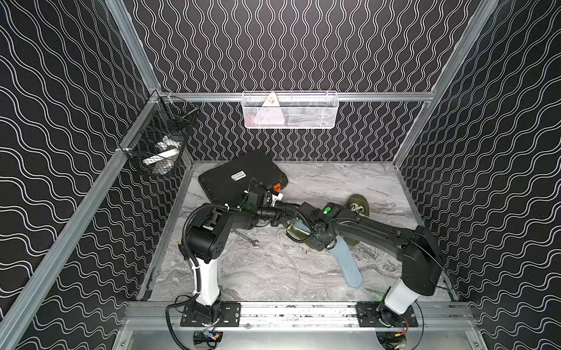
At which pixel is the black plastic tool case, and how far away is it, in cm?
(229, 182), 105.8 cm
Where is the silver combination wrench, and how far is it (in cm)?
(254, 241), 93.1 cm
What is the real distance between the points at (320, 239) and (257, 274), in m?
0.32
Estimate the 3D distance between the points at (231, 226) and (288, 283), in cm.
40.1
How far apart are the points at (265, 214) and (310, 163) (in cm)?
51.4
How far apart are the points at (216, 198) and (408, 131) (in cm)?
100.7
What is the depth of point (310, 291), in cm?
81.2
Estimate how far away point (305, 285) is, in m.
0.82
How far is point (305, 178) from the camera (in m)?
1.17
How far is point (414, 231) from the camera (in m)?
0.48
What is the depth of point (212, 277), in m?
0.61
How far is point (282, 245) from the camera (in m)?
0.92
